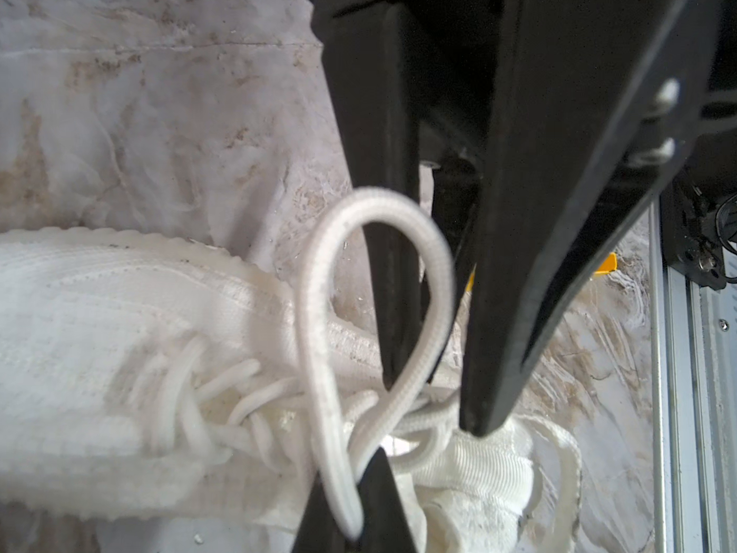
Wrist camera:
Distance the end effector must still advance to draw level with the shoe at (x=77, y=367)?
Still 11 mm.
